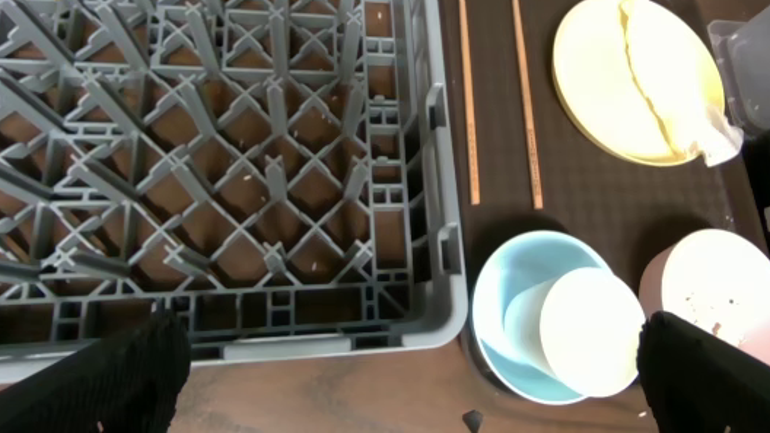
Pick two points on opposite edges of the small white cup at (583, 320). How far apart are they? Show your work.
Real span ≈ 7.7 cm
Edges: (551, 377), (610, 273)
Apparent span = √((610 − 551)² + (377 − 273)²) = 120 px
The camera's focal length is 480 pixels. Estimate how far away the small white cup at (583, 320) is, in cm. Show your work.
Distance = focal length × real span / apparent span = 480 × 7.7 / 120 = 30.8 cm
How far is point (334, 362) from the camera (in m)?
0.345
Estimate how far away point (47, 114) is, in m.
0.318
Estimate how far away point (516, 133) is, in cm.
42.8
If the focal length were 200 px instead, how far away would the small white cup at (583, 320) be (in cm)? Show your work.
Distance = focal length × real span / apparent span = 200 × 7.7 / 120 = 12.8 cm
